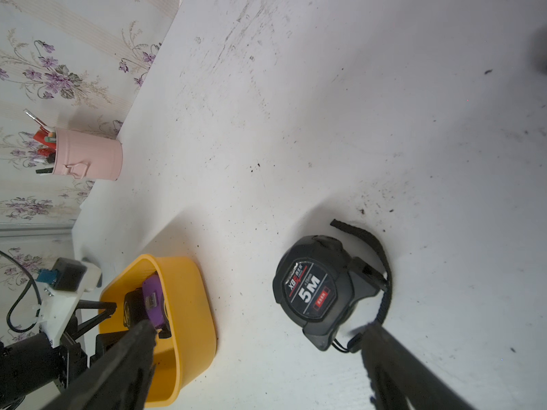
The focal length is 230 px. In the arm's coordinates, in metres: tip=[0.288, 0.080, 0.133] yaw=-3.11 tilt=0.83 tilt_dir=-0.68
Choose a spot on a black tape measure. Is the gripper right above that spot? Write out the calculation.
Black tape measure: at (321, 282)
Where the gripper would land: (335, 284)
Offset right in the picture ≈ -0.011 m
Offset up in the picture ≈ -0.001 m
Picture right, in the arm's axes = (cos(yaw), sin(yaw)) = (cos(-3.11), sin(-3.11)) = (-1.000, -0.032)
Picture up, in the arm's axes = (-sin(yaw), cos(yaw)) = (0.032, -1.000)
Move = offset right × picture right + offset up × picture up = -0.011 × (-1.000, -0.032) + (-0.001) × (0.032, -1.000) = (0.011, 0.001) m
New position = tip + move = (0.288, 0.080) + (0.011, 0.001) = (0.299, 0.081) m
Length of the move = √(0.011² + 0.001²) = 0.011 m
Lined up (within 0.02 m)? 0.011 < 0.02, so yes
